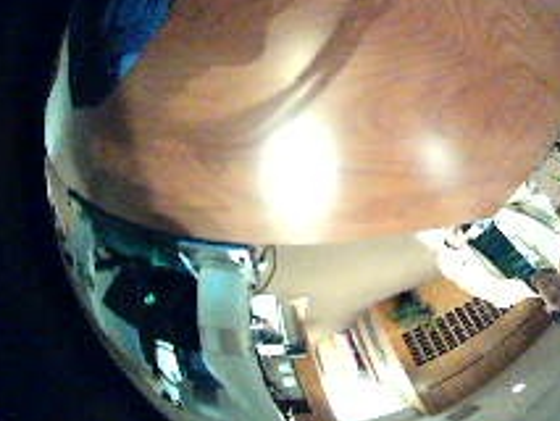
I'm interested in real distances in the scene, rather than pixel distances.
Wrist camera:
From the spot at pixel (350, 111) to the spot at pixel (408, 293) it is 4.811 metres.
As far as I can tell, the spot at pixel (390, 164) is 0.149 metres from the camera.
Comparing the spot at pixel (408, 293) and the spot at pixel (393, 198), the smaller distance from the camera belongs to the spot at pixel (393, 198).
